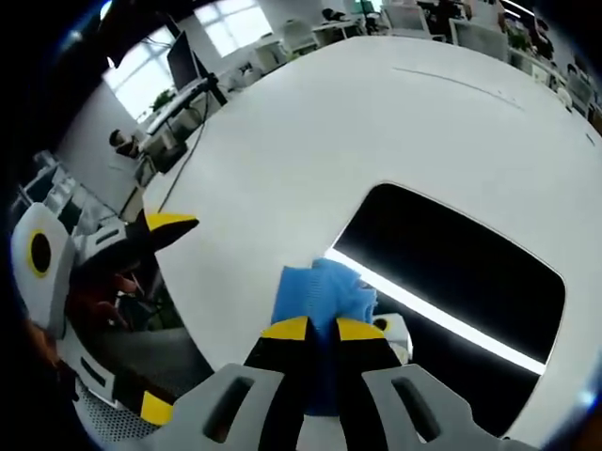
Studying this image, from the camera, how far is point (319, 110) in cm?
28.2

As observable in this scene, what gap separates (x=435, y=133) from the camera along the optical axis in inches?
7.44

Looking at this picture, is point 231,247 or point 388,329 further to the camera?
point 231,247

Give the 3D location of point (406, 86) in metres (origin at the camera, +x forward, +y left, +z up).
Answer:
(0.259, -0.169, 0.253)

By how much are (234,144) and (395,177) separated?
278 millimetres

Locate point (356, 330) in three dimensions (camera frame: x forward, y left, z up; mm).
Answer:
(90, -23, -52)

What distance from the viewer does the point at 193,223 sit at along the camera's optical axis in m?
0.16

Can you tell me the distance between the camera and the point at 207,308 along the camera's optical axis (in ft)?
0.57

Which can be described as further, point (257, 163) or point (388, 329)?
point (257, 163)

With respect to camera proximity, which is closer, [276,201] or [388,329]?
[388,329]

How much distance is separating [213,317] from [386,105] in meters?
0.35

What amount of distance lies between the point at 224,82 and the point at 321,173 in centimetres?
507.0

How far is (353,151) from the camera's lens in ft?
0.69

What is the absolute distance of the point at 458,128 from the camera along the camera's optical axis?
183 millimetres

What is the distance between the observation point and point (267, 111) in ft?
1.13

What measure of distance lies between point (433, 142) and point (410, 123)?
46 mm

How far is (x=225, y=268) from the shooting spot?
0.19 m

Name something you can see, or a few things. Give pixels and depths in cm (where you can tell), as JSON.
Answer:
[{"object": "white round table", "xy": [301, 140], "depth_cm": 25.2}, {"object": "dark rectangular mirror", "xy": [451, 272]}, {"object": "blue cleaning cloth", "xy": [320, 293], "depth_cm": 10.8}]
